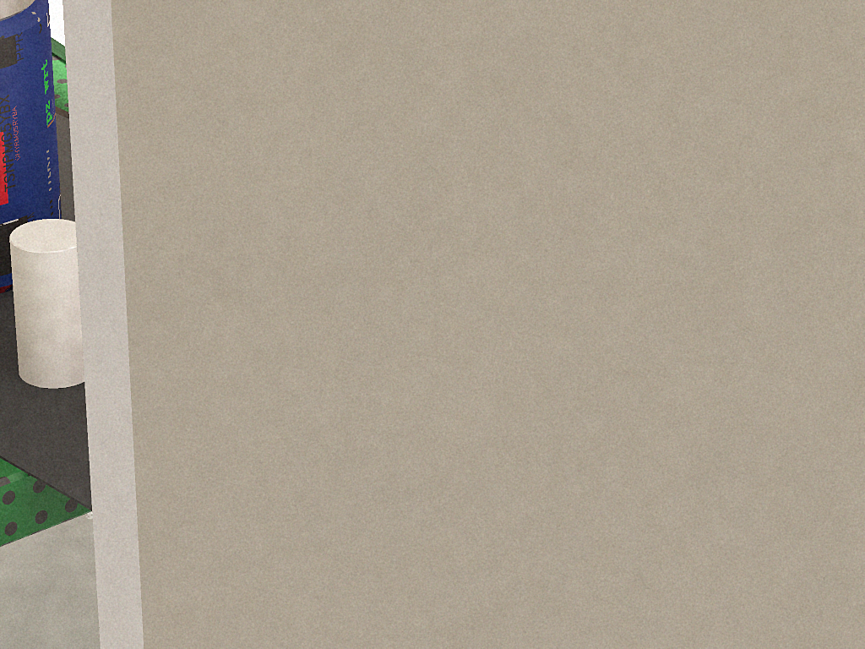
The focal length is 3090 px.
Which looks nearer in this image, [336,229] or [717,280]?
[336,229]

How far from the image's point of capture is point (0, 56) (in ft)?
4.080

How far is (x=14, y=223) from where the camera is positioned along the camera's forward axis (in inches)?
50.33

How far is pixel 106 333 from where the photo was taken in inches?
28.62

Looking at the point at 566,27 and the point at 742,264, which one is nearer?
the point at 566,27

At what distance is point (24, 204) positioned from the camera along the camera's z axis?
4.195ft

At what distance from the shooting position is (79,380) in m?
1.222

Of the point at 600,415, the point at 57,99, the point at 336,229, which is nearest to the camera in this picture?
the point at 336,229

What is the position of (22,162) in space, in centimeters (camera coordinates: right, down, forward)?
(-16.9, -6.7, 127.0)

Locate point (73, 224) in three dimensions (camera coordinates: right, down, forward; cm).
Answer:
(-14.1, -3.9, 121.4)

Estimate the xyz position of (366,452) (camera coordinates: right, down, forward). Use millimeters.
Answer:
(-17, 32, 784)

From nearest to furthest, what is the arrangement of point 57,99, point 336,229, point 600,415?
point 336,229 < point 600,415 < point 57,99

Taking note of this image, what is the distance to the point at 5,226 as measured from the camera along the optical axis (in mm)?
1276

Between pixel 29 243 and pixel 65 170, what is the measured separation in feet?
0.629

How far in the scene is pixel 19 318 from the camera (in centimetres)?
121.2

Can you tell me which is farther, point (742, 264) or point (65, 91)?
point (65, 91)

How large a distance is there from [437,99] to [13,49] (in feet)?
1.716

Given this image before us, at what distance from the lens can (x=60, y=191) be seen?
1.366m

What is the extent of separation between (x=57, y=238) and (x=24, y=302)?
0.028 metres

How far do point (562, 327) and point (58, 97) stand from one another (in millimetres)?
712

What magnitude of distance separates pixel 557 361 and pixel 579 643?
0.094 m

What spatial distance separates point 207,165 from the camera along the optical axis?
71.6cm

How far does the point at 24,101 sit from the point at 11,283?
0.079 meters
